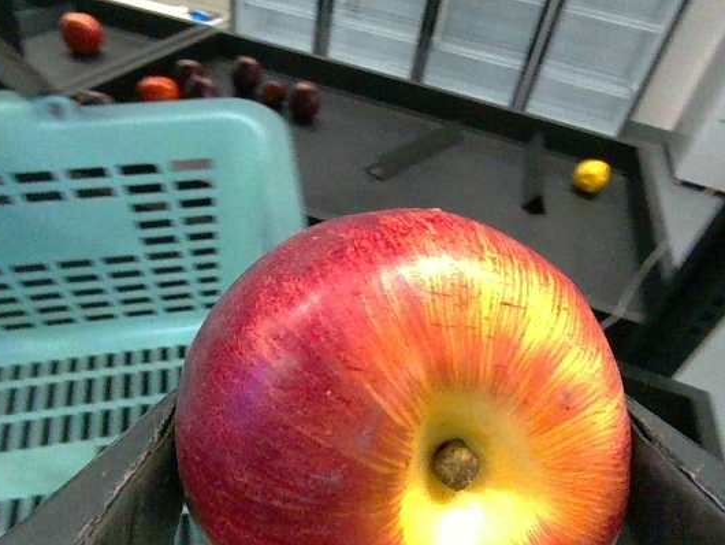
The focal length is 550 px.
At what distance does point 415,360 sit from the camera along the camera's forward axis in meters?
0.072

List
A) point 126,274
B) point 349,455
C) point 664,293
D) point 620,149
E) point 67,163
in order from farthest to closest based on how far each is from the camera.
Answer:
point 620,149 > point 664,293 > point 126,274 > point 67,163 > point 349,455

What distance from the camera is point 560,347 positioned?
7.8 cm

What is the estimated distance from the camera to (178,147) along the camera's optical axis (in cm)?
31.7

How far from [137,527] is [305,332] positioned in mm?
38

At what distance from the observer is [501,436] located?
7.6 centimetres

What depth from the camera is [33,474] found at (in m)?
0.347

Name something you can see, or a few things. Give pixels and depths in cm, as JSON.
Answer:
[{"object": "apple", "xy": [368, 367], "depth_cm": 7.0}]

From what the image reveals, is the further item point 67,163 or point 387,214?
point 67,163

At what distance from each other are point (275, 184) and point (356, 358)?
22.8 cm

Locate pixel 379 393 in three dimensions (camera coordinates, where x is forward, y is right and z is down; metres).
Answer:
(0.069, 0.002, 0.016)

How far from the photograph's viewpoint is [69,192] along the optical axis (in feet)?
1.063

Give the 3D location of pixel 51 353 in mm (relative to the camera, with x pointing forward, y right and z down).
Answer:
(404, -235, 61)

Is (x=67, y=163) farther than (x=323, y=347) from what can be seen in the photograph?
Yes

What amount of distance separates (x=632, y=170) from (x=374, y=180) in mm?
618

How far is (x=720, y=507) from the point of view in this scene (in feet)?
0.230

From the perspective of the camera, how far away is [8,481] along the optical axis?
0.342 m
